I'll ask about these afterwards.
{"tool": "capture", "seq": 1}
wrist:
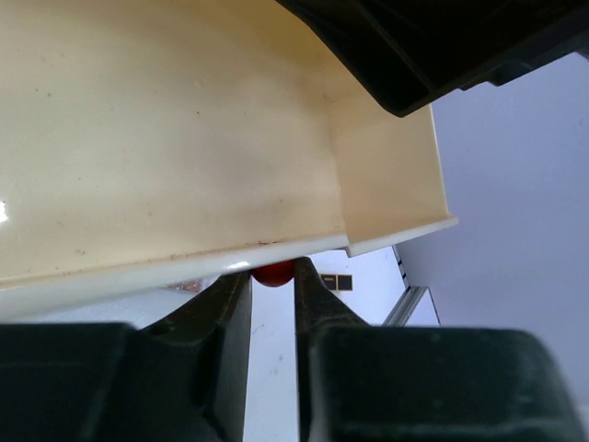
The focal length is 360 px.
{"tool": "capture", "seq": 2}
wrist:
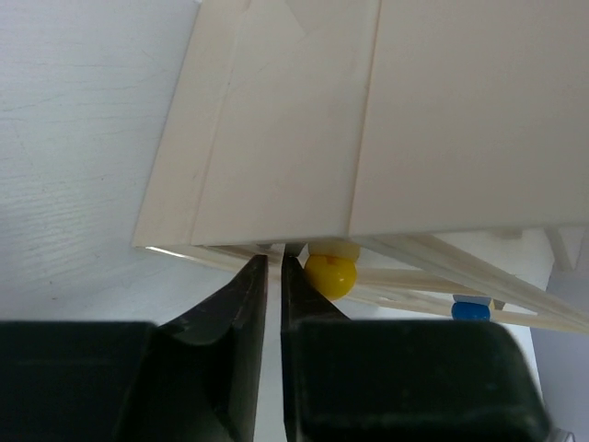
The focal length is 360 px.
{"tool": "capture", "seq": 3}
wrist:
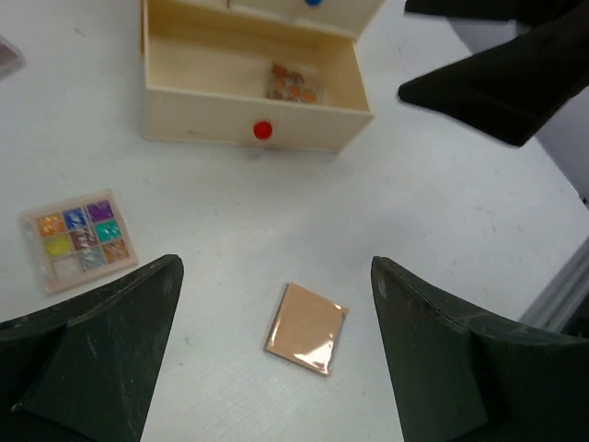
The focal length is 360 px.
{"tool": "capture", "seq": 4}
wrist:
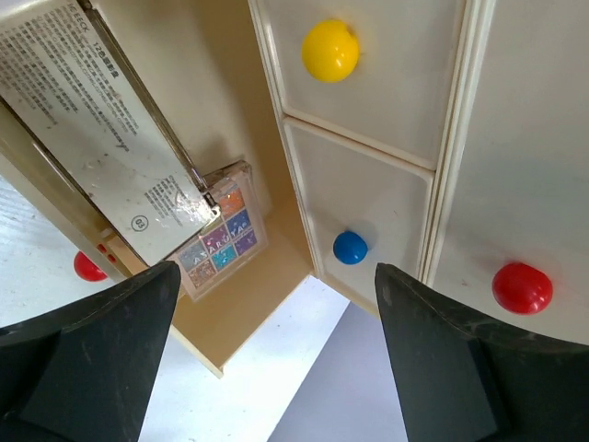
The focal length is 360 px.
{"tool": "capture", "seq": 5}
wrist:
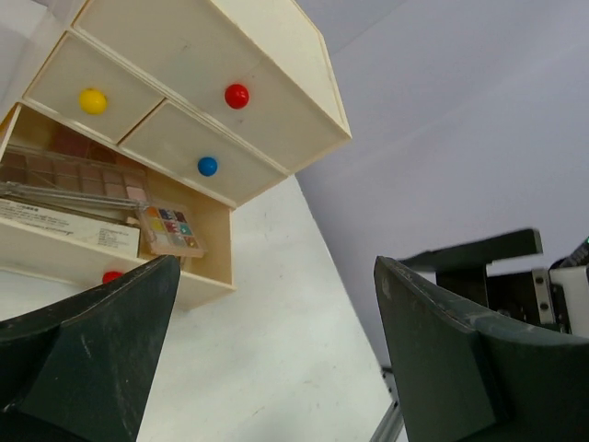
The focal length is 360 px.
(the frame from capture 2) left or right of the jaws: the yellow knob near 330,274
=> right
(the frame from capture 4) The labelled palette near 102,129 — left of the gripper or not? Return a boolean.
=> true
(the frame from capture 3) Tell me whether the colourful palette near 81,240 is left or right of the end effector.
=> left
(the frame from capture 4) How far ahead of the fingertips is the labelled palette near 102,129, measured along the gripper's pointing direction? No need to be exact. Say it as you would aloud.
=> two inches
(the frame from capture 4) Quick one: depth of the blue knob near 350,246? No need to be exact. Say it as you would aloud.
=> eight inches
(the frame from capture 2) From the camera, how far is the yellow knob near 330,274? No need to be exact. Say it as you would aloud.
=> five inches
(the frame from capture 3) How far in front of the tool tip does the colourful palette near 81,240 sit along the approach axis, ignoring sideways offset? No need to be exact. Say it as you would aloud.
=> four inches
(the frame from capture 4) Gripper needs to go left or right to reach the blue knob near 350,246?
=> right
